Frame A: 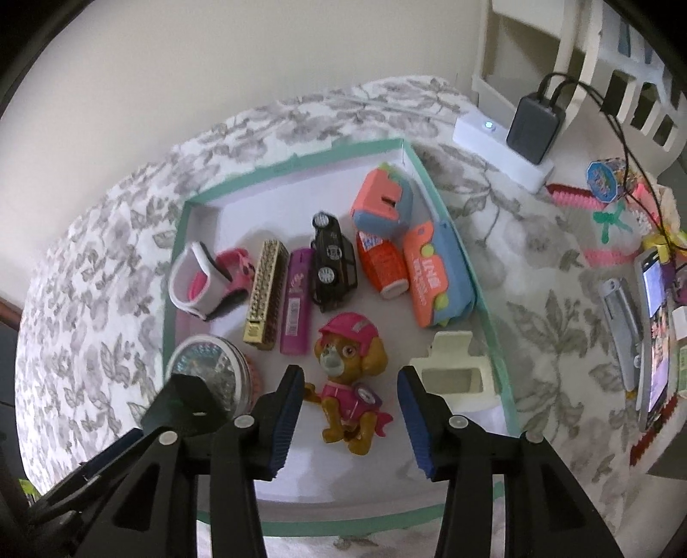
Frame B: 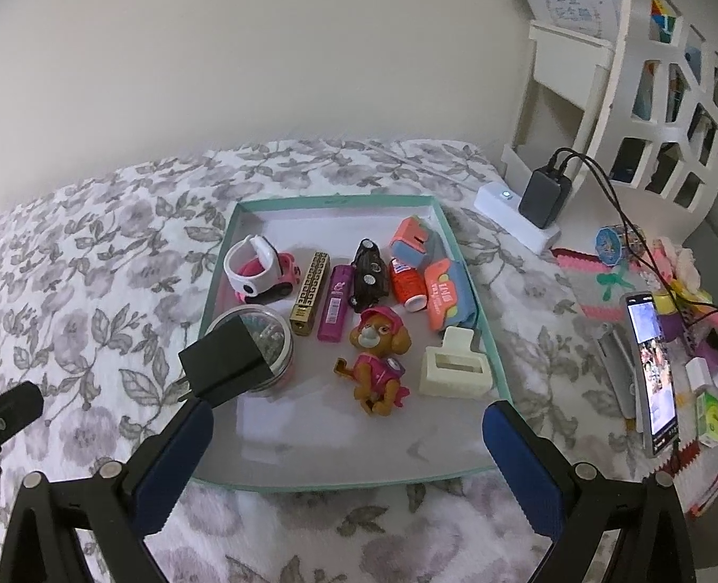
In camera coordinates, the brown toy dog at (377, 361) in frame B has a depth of 22.9 cm.
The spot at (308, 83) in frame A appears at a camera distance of 32.1 cm.
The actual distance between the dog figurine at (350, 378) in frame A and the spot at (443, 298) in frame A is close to 7.4 cm.
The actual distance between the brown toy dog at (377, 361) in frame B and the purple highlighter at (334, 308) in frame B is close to 6.8 cm.
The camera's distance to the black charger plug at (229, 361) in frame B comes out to 18.5 cm.
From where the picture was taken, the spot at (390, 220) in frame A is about 16.7 cm away.
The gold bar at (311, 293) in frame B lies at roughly 27.6 cm from the camera.
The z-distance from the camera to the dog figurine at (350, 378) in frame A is 14.4 cm.
